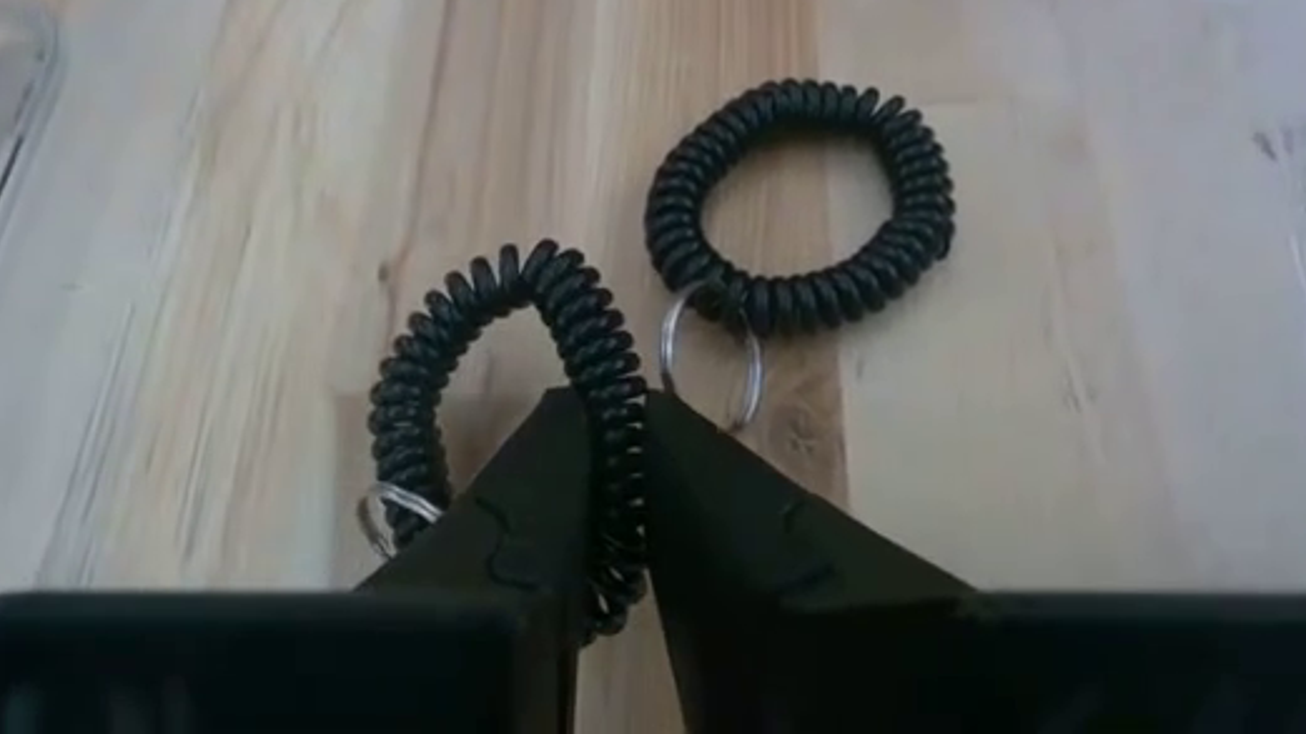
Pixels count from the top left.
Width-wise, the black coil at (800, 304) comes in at 0.049 m.
